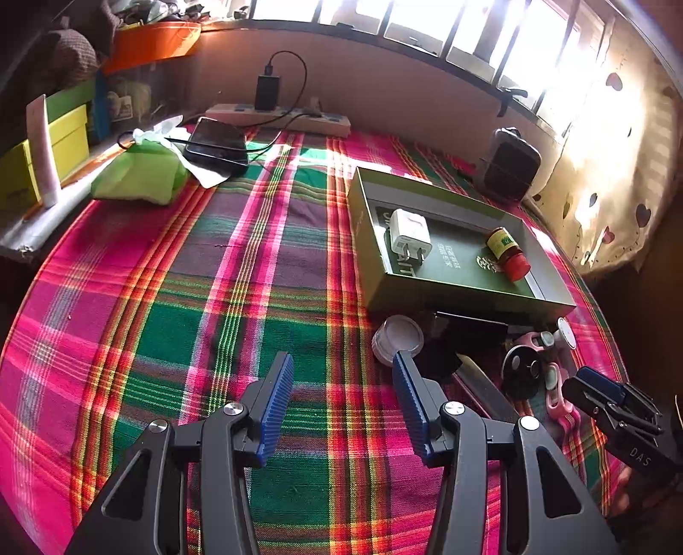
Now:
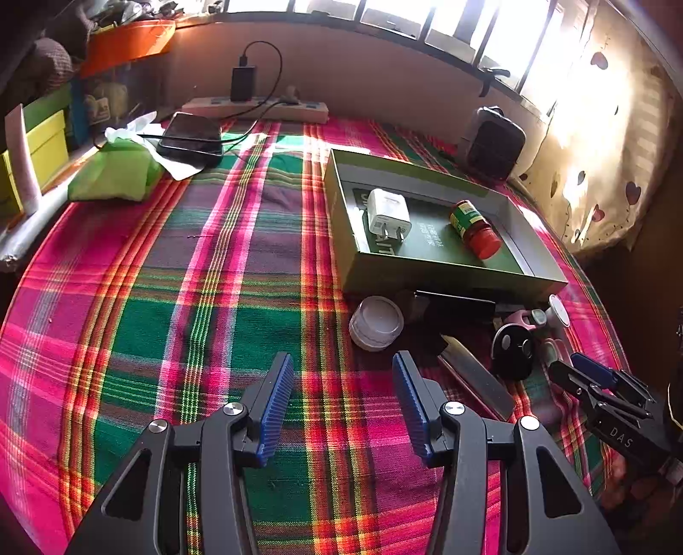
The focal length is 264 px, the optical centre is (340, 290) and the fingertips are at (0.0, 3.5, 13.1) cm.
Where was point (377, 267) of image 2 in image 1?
[401, 287]
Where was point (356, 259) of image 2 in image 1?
[384, 279]
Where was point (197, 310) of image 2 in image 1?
[225, 319]
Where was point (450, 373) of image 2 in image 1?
[463, 390]
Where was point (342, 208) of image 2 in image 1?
[368, 228]
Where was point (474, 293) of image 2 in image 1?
[491, 315]
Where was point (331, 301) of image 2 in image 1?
[355, 317]
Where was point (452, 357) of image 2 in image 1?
[465, 375]
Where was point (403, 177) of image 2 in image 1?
[426, 198]
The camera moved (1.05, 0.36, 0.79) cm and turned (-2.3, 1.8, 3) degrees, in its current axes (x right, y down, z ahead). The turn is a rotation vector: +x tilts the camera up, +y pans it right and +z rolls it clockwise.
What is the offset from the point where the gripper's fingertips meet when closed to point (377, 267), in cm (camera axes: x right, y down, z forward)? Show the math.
Match in image 1: (401, 287)
Lens distortion: small
Corrected for the turn = (401, 287) rotated by (2.3, -1.8, -3) degrees = (392, 273)
Disparity in x = 392 - 377 = 15 px
Pixels from centre = 392 - 340 = 52 px
Depth = (focal length · move right - pixels from centre · move ahead) / disparity = (264 · 1.05 - 52 · 0.79) / 15 = (277.2 - 41.08) / 15 = 236.12 / 15 = 15.7 cm
Right of the camera = (x - centre x) · depth / focal length = (377 - 340) · 15.7 / 264 = 2.2 cm
Down from the camera = (y - centre y) · depth / focal length = (267 - 290) · 15.7 / 264 = -1.4 cm
Offset = (right, down, depth) - fingertips = (2.2, -1.4, 15.7) - (0.0, 3.5, 13.1) = (2.2, -4.9, 2.6) cm
Would closing now pinch that exact spot? no
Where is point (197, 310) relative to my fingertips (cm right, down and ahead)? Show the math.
Match in image 1: (225, 319)
Lens distortion: too large to triangulate
Depth by eye ≈ 13.6 cm
Right of the camera ≈ -8.3 cm
Down from the camera ≈ 1.2 cm
Offset = (right, down, depth) - fingertips = (-8.3, 1.2, 13.6) - (0.0, 3.5, 13.1) = (-8.3, -2.3, 0.5) cm
Would closing now pinch that exact spot? no
